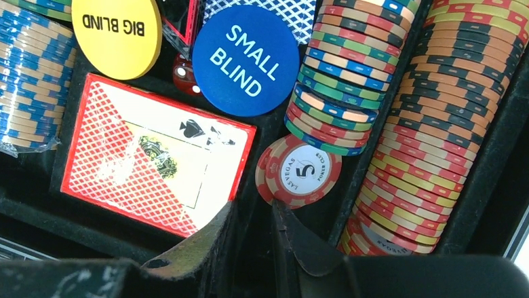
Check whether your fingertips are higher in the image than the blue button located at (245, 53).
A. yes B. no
B.
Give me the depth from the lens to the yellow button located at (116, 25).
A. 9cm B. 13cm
B.
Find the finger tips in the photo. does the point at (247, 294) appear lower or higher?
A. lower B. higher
A.
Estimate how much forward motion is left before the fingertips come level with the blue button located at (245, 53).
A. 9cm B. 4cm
B.
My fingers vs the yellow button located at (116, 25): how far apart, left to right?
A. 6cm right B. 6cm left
B.
